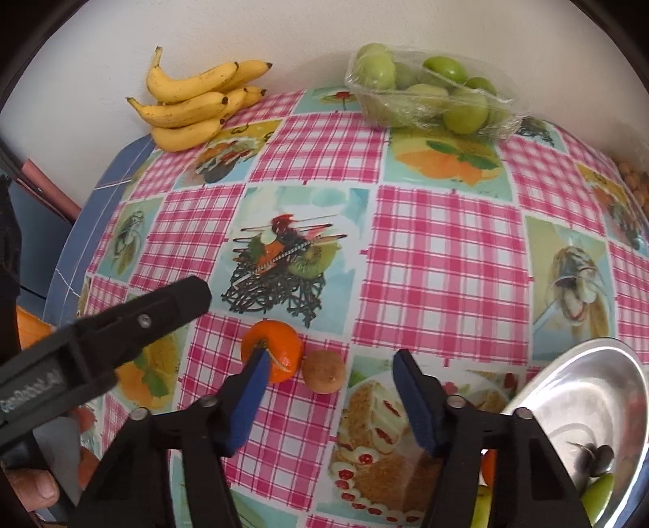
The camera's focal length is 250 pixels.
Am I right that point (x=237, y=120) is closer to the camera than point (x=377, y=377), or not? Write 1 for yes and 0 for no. 0
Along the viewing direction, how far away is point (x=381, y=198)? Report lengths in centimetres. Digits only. 18.4
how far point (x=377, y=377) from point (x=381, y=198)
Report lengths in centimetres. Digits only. 13.0
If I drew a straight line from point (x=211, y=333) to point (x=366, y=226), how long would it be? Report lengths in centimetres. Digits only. 14.2
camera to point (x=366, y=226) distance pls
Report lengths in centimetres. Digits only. 17.8
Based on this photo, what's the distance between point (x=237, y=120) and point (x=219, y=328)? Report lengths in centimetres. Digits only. 30.1
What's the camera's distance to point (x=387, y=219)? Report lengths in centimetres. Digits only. 17.7
